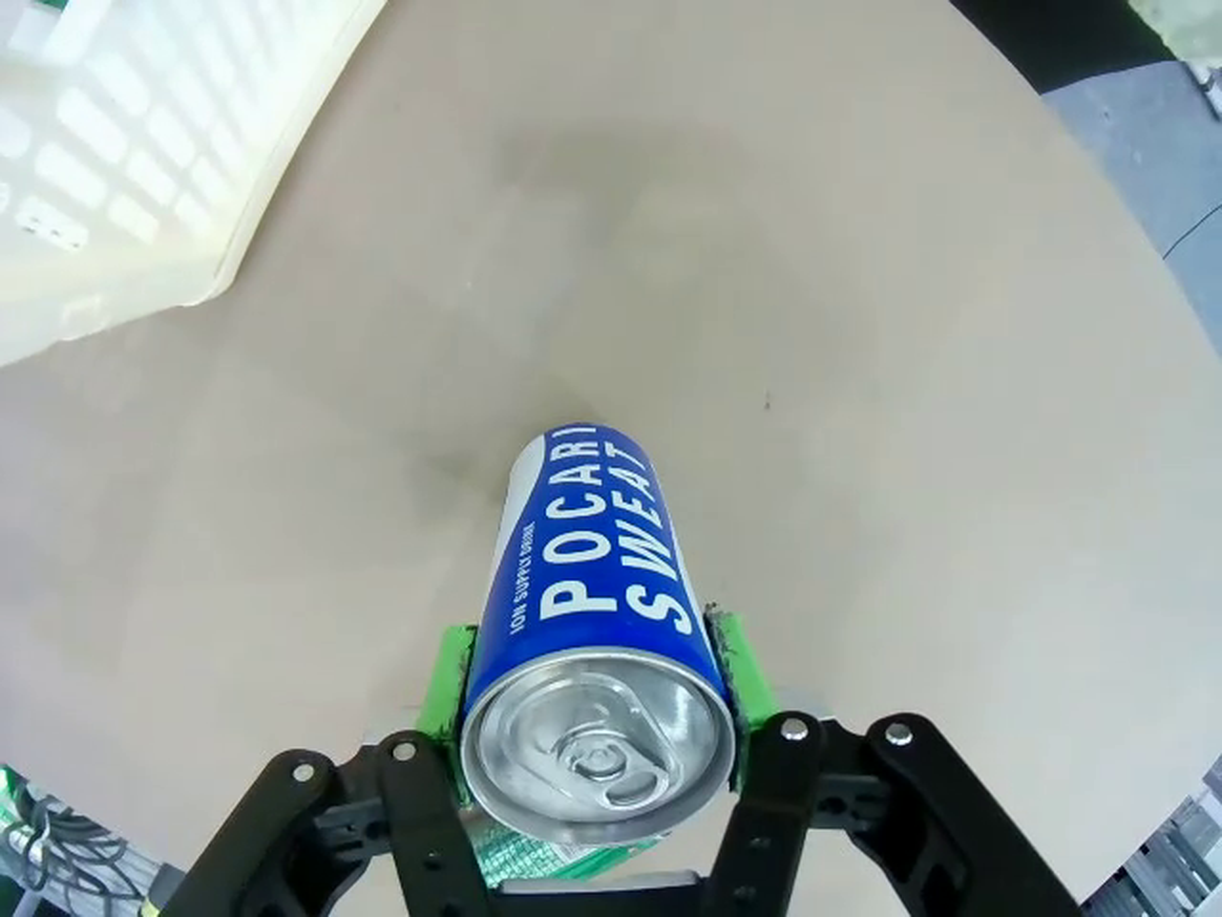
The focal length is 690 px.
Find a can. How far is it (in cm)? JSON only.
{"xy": [596, 744], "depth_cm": 11.2}
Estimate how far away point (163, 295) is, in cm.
17.8
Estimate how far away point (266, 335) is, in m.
0.227
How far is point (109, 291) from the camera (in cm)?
14.4
